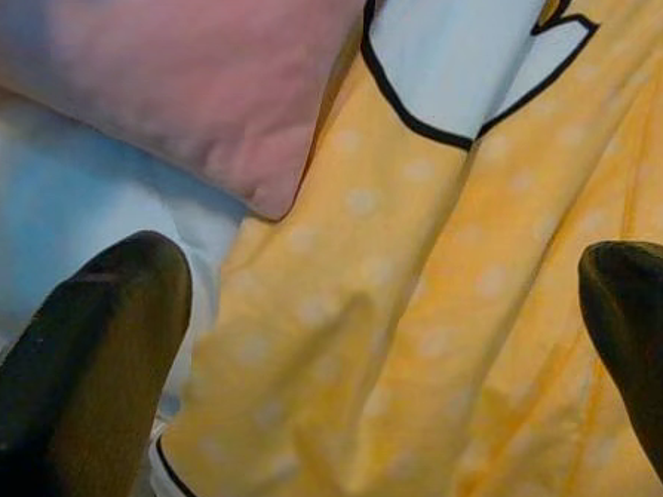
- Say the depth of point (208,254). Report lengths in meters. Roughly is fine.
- 0.27 meters
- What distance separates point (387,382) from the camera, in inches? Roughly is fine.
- 9 inches
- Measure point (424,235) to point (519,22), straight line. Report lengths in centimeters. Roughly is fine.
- 13 centimeters
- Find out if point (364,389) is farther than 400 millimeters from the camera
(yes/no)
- No
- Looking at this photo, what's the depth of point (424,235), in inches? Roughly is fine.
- 10 inches
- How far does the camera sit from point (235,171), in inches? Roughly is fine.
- 10 inches
